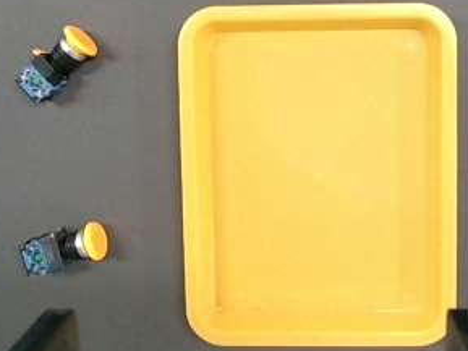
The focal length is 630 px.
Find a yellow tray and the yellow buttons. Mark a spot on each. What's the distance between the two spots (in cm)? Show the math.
Yellow tray: at (321, 173), depth: about 62.8 cm
Yellow buttons: at (59, 65), depth: about 60.7 cm
Difference across the image: about 27.7 cm
Depth difference = 62.8 - 60.7 = 2.1 cm
Straight-line distance = sqrt(difference across the image^2 + depth difference^2) = sqrt(27.7^2 + 2.1^2) = 27.8 cm
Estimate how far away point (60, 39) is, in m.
0.636
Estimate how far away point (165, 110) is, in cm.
63.5
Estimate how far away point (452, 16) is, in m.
0.614
